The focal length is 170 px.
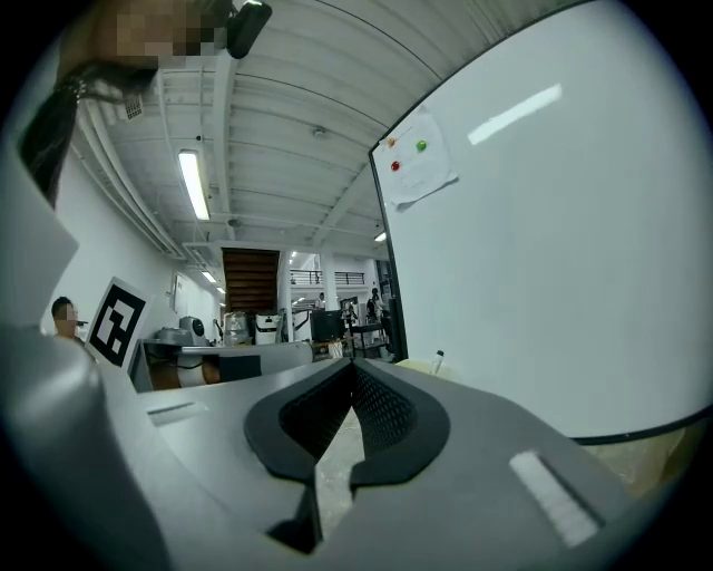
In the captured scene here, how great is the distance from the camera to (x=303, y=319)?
335.7 centimetres

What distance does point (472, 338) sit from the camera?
0.266m

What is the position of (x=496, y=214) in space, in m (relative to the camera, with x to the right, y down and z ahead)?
(0.241, -0.115, 0.232)

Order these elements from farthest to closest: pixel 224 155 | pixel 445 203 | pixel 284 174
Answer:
pixel 284 174
pixel 224 155
pixel 445 203

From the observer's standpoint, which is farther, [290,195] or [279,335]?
[279,335]

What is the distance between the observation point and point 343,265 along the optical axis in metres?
3.443

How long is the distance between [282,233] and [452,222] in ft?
10.430

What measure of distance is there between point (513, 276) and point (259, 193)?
8.308ft

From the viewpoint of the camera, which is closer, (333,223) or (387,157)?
(387,157)

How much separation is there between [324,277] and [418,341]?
2935 millimetres

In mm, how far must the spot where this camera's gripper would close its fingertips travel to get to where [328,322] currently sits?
2591

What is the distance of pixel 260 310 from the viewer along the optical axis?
369.6cm

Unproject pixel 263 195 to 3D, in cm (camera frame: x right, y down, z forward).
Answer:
(-125.5, -113.6, 193.0)

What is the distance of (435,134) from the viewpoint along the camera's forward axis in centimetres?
30.9

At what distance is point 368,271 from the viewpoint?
3.570 meters

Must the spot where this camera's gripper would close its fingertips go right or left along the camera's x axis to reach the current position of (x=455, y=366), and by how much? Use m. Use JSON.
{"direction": "right", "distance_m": 0.203}

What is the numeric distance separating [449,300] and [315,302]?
346.9 centimetres

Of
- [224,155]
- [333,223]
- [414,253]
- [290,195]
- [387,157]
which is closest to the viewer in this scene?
[414,253]

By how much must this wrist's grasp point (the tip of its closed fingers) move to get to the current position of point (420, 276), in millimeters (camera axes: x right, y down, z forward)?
(151, -64, 264)

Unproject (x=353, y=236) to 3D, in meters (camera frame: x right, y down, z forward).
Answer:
(-0.079, -0.881, 3.294)

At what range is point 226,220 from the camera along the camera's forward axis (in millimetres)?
1884

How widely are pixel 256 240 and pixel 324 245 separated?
1.300 m

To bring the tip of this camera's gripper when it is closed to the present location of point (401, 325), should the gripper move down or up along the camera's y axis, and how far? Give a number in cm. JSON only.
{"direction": "down", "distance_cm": 5.9}

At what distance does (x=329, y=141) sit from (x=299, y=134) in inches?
11.70

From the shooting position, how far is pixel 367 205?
97.35 inches

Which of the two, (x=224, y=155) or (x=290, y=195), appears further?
(x=290, y=195)

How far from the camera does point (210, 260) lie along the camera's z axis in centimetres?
288.8
